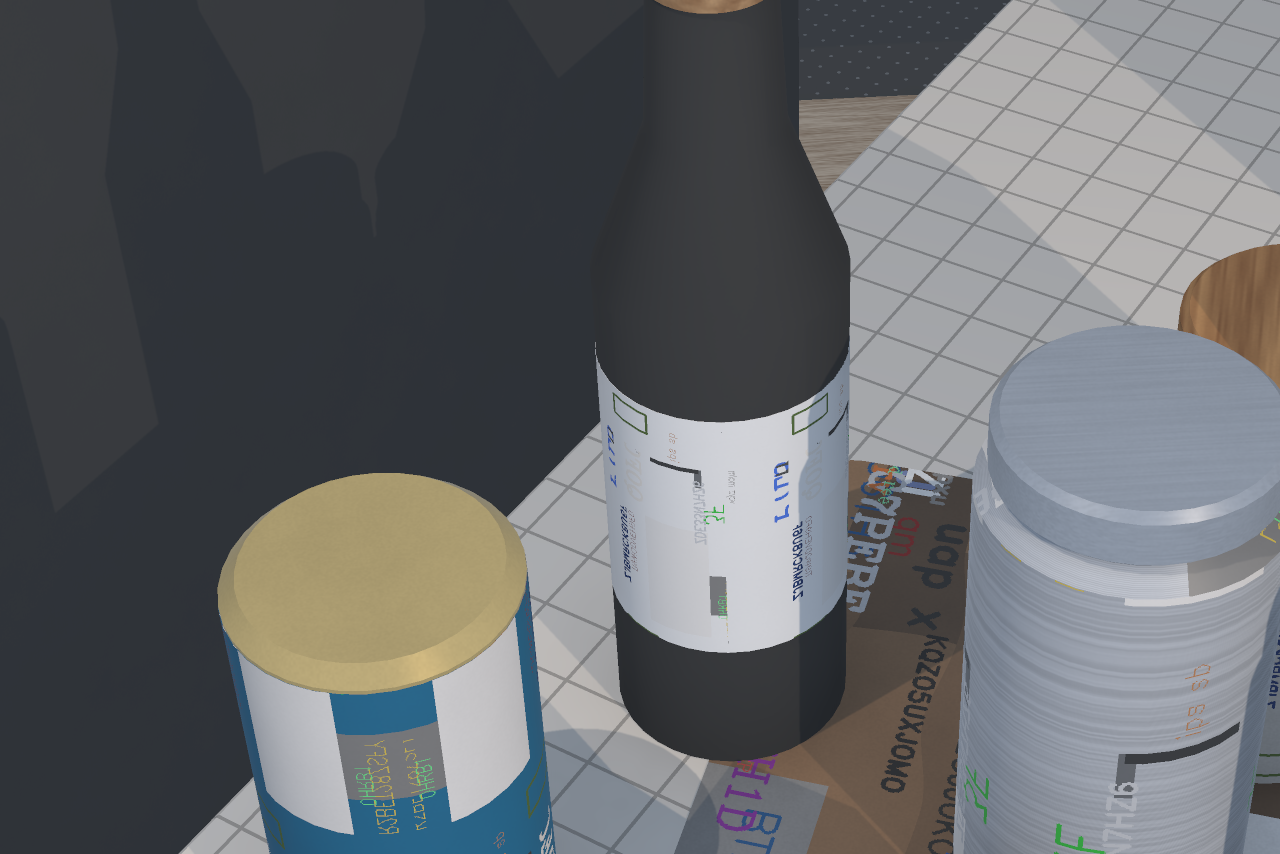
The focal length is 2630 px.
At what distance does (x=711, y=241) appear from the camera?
573mm

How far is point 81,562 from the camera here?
3.180 ft

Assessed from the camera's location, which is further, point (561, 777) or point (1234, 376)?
point (561, 777)

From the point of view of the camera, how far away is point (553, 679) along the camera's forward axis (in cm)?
69.7

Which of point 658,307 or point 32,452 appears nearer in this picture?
point 658,307

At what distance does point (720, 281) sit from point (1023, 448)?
81 mm

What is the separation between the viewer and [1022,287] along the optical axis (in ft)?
2.671

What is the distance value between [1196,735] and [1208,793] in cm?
2.2

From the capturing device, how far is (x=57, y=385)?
92.3cm

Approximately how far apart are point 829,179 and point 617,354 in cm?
161.9

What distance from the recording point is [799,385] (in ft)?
1.957

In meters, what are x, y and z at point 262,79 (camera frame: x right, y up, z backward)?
(-0.139, 0.128, -0.964)

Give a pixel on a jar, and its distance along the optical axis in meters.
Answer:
(1120, 599), 0.532 meters

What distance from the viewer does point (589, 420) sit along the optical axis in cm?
127.9

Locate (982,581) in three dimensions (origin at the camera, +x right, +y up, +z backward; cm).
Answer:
(7.3, -3.3, -56.1)

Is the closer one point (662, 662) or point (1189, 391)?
point (1189, 391)

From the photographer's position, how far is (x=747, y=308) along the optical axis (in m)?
0.579

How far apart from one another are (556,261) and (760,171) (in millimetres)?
632
